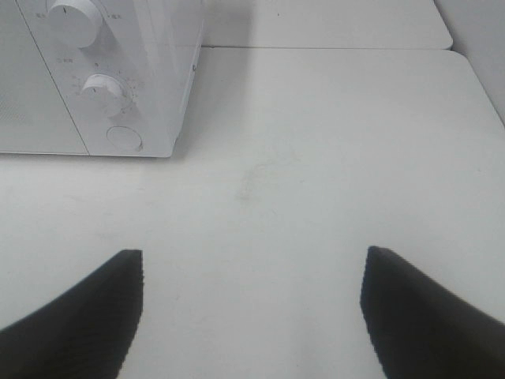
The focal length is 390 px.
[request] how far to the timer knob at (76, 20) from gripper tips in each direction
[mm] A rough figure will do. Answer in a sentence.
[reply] Getting the fingertips onto the timer knob at (76, 20) requires moving 125 mm to the left, 74 mm up and 214 mm forward.
